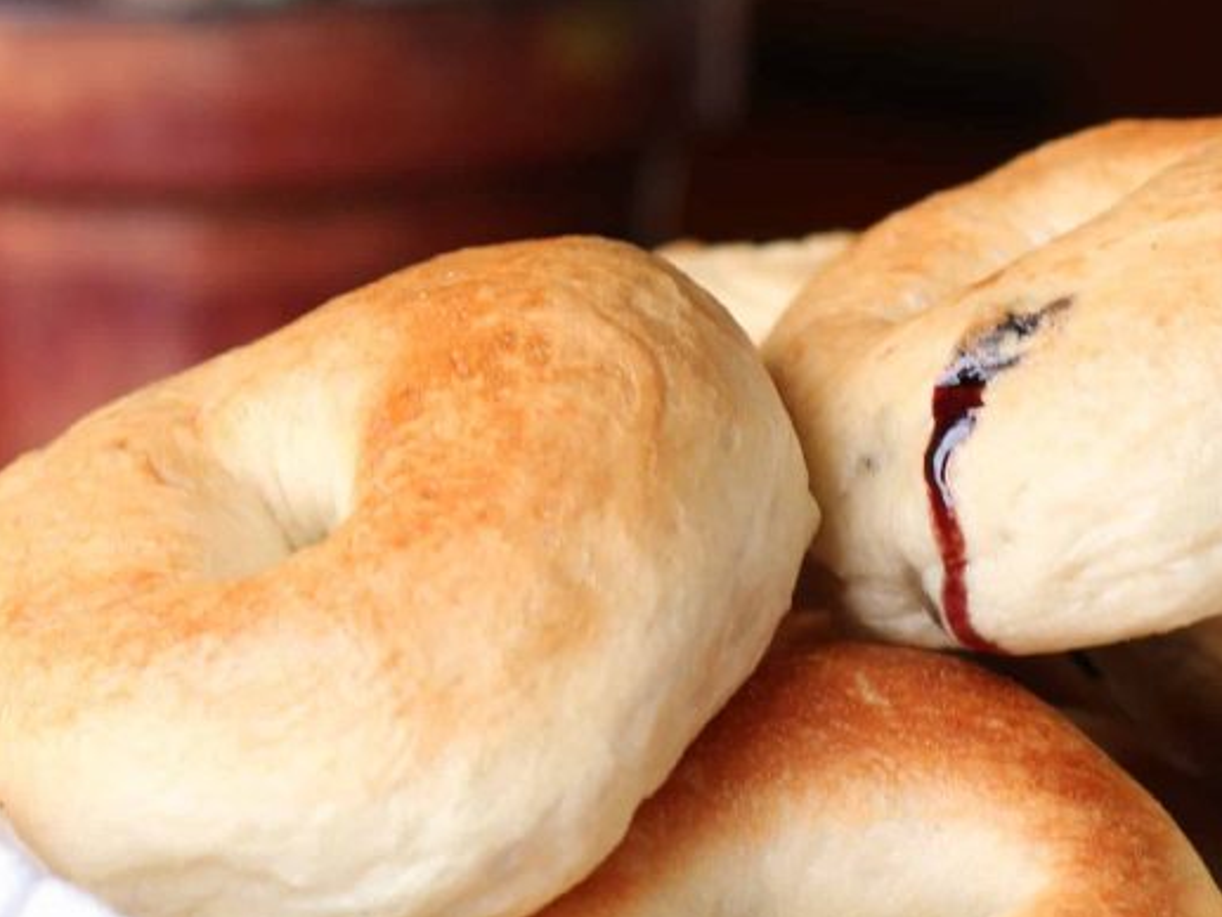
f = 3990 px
Give an estimate of the overall length of the purple blueberry juice stain. Tell me briefly. About 41 mm, I think.
From the camera, how far is the bagel hole at x=833, y=904? Tell me briefly. About 501 mm from the camera.
